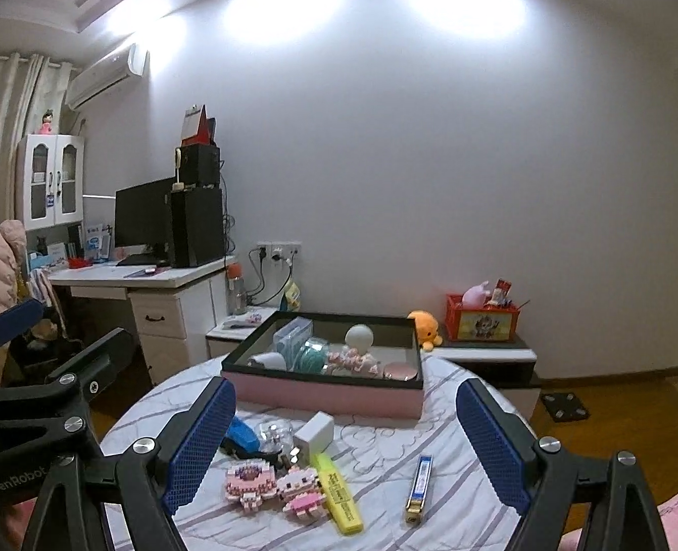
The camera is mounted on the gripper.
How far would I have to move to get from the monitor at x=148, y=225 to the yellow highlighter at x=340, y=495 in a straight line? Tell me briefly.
Roughly 67.5 inches.
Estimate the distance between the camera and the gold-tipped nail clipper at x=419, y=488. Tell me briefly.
9.1 inches.
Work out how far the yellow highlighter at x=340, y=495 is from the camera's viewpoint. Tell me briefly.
About 9.3 inches from the camera.
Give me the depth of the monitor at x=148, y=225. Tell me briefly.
58.6 inches from the camera.
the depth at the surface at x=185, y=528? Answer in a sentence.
It's about 7.2 inches away.
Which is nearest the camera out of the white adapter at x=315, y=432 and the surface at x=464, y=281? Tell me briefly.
The white adapter at x=315, y=432, by the look of it.
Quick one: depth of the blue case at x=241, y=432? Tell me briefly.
11.9 inches or so.
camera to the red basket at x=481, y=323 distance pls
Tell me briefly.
Looks like 49.8 inches.
